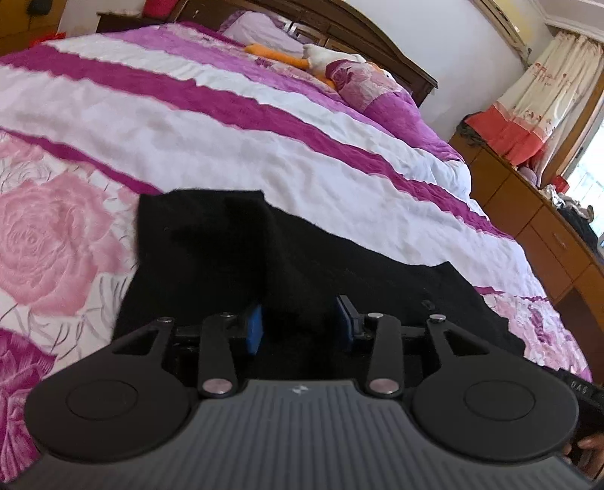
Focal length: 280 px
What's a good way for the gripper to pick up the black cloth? Pinch a raised fold or an edge of the cloth gently and lift it slowly so it doesn't drag the bedding along.
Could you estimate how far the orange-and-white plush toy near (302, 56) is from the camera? Its depth is about 1.381 metres.
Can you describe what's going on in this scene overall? A black gripper is held over a bed covered in white, purple and pink floral bedding, with a black piece of fabric lying in front of it. Pillows and what looks like a plush toy rest near the wooden headboard. Along the right side there are wooden cabinets beneath a curtained window.
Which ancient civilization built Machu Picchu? The Inca
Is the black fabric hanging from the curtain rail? No, the black fabric is lying on the bed.
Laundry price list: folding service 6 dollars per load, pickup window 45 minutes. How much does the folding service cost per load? The folding service costs 6 dollars per load.
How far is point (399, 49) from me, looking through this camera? 1.710 metres, roughly.
